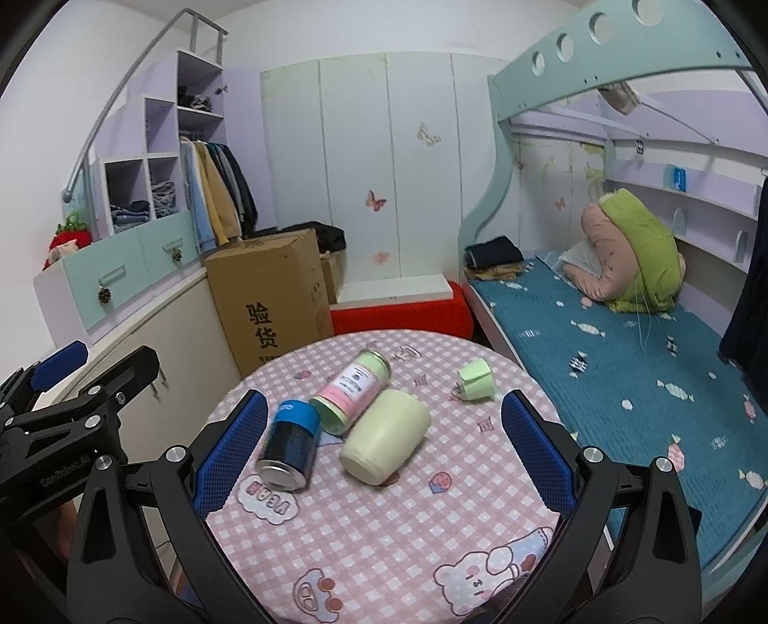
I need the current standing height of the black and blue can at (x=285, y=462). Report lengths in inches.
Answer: approx. 2.6 inches
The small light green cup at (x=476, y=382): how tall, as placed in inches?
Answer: approx. 2.3 inches
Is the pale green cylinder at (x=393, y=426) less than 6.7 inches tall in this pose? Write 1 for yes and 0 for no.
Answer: 1
